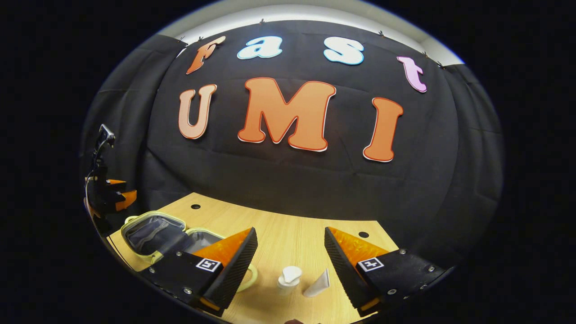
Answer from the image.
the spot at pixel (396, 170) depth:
541 millimeters
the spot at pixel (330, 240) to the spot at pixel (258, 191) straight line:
577 millimeters
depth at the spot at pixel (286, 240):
512 millimeters
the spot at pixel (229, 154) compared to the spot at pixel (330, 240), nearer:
the spot at pixel (330, 240)
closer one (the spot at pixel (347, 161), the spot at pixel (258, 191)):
the spot at pixel (347, 161)
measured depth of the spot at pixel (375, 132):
506 millimeters
